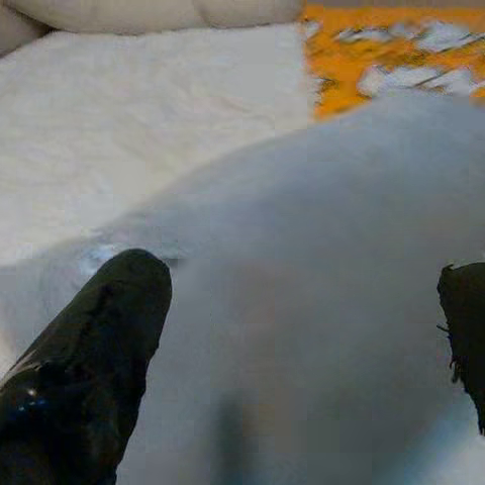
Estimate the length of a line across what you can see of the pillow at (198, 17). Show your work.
True span ≈ 66.4 cm
Edge pixels: (30, 17), (296, 17)
Apparent span = 296 - 30 = 266 px
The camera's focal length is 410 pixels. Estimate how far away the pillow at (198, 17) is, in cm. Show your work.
Distance from the camera = focal length * true span / apparent span = 410 * 66.4 / 266 = 102.3 cm
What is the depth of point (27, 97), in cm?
72.5
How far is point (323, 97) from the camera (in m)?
0.638
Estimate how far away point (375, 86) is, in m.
0.649
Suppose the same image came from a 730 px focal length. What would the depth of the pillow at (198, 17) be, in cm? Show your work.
Distance from the camera = focal length * true span / apparent span = 730 * 66.4 / 266 = 182.2 cm
